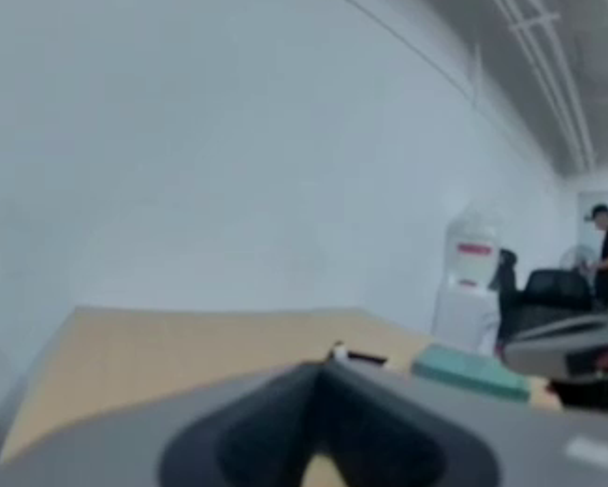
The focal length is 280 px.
Prompt: Is pixel [360, 0] farther from the camera than pixel [174, 298]? Answer in JSON.
Response: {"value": true}

Prompt: Verify: pixel [539, 221] has smaller depth from the camera than pixel [322, 296]. Answer in JSON.
Response: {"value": false}

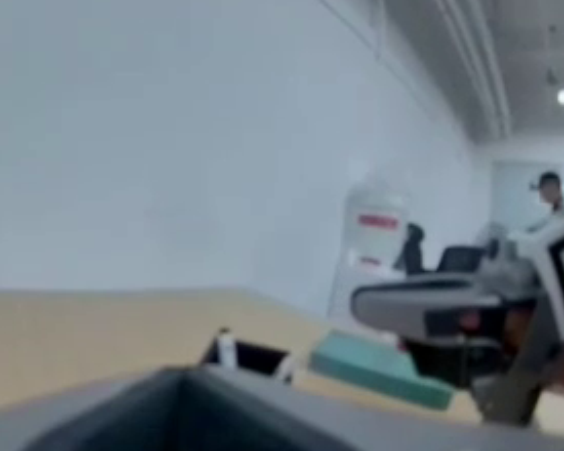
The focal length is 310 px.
Prompt: Is pixel [253, 214] farther from the camera than pixel [300, 228]? Answer in JSON.
Response: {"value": false}

Prompt: Verify: pixel [179, 324] has smaller depth from the camera than pixel [427, 331]. Answer in JSON.
Response: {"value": false}

